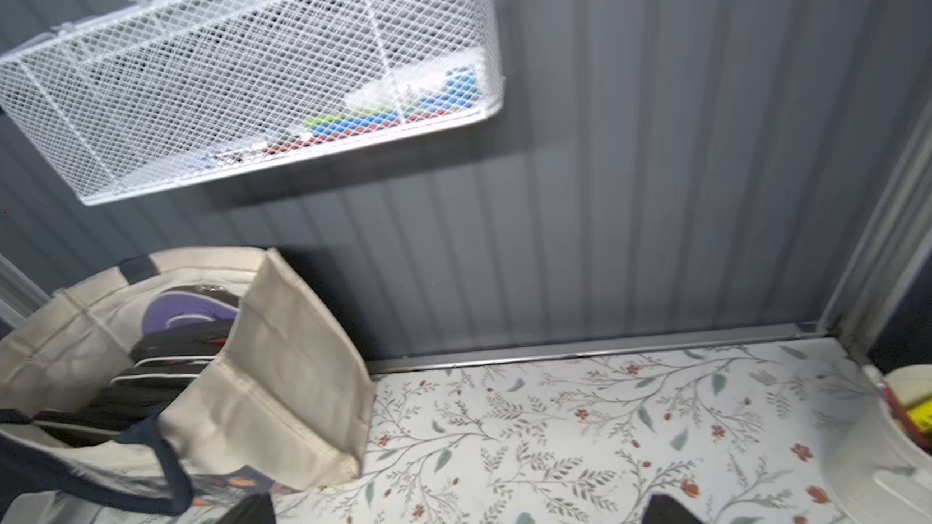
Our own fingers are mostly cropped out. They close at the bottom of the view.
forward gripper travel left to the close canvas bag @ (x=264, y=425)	22.0 cm
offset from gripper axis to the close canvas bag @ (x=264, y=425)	left by 20.0 cm / down by 17.8 cm
